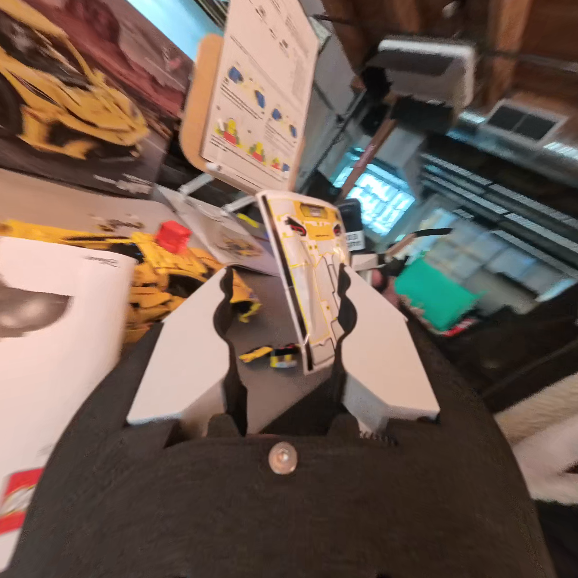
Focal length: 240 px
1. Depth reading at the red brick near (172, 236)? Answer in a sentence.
In this image, the depth of the red brick near (172, 236) is roughly 10.0 inches.
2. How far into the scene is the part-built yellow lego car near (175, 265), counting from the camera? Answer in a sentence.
By my estimate, the part-built yellow lego car near (175, 265) is 9.7 inches from the camera.
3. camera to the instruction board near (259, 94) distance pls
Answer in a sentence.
The distance from the camera to the instruction board near (259, 94) is 21.5 inches.
